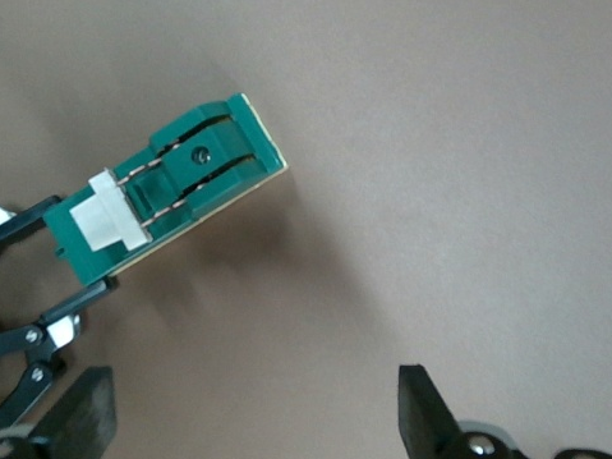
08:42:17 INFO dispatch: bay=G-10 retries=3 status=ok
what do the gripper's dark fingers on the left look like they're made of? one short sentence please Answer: they look like dark metal or hard plastic parts joined with screws.
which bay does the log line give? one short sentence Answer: the log line gives the bay as G-10.
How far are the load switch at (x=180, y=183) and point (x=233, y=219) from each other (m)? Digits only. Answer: 0.052
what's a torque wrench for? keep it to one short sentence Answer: it tightens a bolt or nut to a set amount of torque.
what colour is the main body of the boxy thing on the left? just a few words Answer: teal green
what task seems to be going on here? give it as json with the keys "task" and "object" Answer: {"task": "gripping or handling an object", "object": "boxy electrical-looking device"}
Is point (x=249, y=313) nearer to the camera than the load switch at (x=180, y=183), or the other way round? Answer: load switch at (x=180, y=183)
